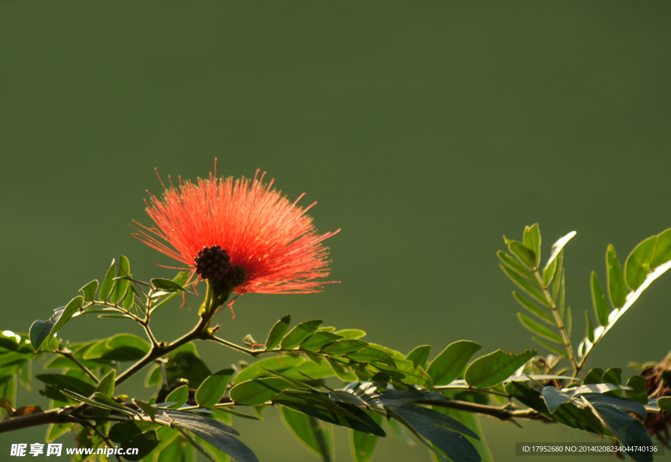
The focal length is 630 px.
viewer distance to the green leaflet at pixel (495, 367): 7.0 inches.
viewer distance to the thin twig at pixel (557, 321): 8.0 inches.
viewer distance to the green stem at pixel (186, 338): 6.9 inches.
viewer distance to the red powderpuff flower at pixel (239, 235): 7.3 inches.
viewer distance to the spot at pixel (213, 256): 7.0 inches.
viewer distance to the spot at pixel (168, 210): 7.4 inches.
